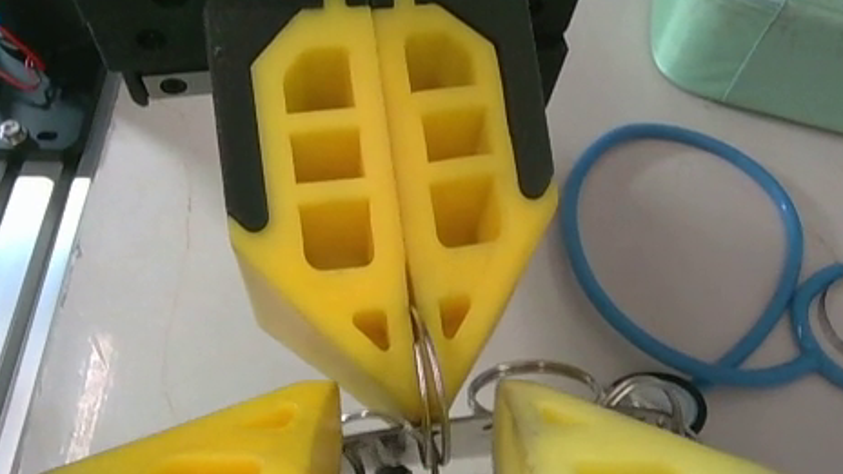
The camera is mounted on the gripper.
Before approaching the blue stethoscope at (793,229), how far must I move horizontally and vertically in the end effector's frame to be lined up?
Right by 21.2 cm, then down by 14.1 cm.
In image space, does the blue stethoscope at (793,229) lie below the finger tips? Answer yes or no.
No.
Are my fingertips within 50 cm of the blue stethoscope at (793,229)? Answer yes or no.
Yes.
